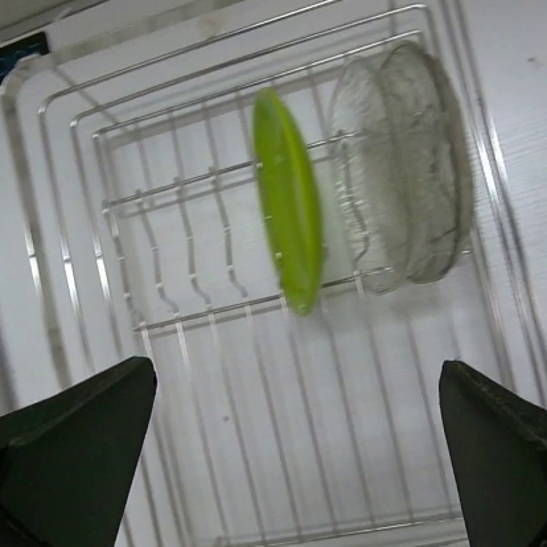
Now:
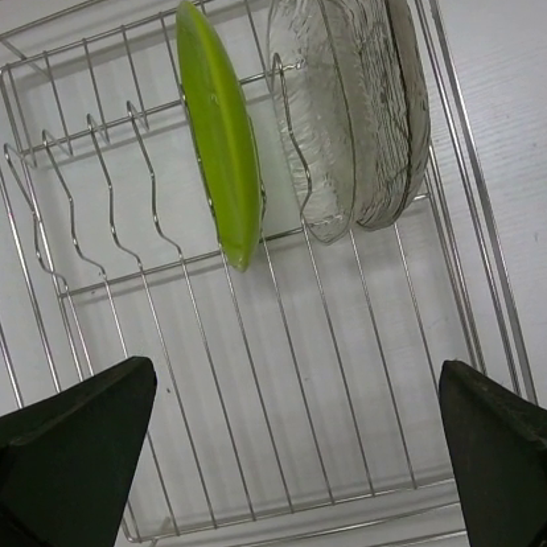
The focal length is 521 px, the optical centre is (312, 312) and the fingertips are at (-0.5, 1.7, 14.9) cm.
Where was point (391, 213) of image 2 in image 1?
[438, 269]
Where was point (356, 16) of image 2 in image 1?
[411, 97]
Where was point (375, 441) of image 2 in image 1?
[416, 473]
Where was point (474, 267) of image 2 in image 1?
[511, 316]
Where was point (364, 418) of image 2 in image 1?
[405, 451]
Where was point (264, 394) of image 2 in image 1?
[315, 425]
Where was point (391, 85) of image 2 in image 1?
[440, 159]
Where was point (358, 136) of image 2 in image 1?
[410, 200]
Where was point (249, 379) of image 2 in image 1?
[300, 411]
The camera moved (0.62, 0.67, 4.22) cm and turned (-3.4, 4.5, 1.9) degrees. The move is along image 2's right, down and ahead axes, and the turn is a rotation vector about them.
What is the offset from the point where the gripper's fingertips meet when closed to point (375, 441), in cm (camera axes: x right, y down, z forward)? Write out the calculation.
In image 1: (416, 473)
Lens distortion: small
Corrected for the turn = (416, 473) rotated by (3.4, -4.5, -1.9) degrees = (377, 435)
Shift in y = 435 − 441 = -6 px, too small to triangulate
Estimated depth ≈ 38.5 cm
Right of the camera = (x − centre x) × depth ÷ focal length = (375 − 312) × 38.5 ÷ 521 = 4.7 cm
Down from the camera = (y − centre y) × depth ÷ focal length = (441 − 312) × 38.5 ÷ 521 = 9.5 cm
Offset = (right, down, depth) − fingertips = (4.7, 9.5, 38.5) − (-0.5, 1.7, 14.9) = (5.2, 7.8, 23.6) cm
Between the fingers? no
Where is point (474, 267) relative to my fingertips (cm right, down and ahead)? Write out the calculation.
In image 1: (511, 316)
Lens distortion: small
Corrected for the turn = (511, 316) rotated by (3.4, -4.5, -1.9) degrees = (465, 280)
Shift in y = 280 − 267 = 13 px
Pixels from centre = 280 − 312 = -32 px
Depth = (focal length × move down − pixels from centre × move ahead) ÷ shift = (521 × 0.67 − (-32) × 4.22) ÷ 13 = (349.07 − (-135.04)) ÷ 13 = 484.11 ÷ 13 = 37.2 cm
Right of the camera ≈ 11.7 cm
Down from the camera ≈ -3.3 cm
Offset = (right, down, depth) − fingertips = (11.7, -3.3, 37.2) − (-0.5, 1.7, 14.9) = (12.2, -5.0, 22.3) cm
Between the fingers? no
